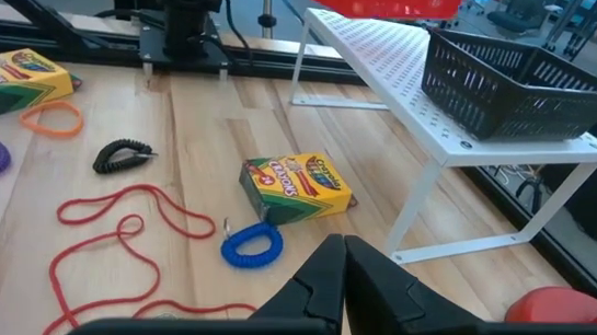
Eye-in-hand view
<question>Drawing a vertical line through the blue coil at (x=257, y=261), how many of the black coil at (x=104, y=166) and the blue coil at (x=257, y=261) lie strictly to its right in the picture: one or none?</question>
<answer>none</answer>
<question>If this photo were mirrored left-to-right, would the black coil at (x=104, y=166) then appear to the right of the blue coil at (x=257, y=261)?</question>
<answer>yes</answer>
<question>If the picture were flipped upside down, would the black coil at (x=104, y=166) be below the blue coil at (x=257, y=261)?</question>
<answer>yes</answer>
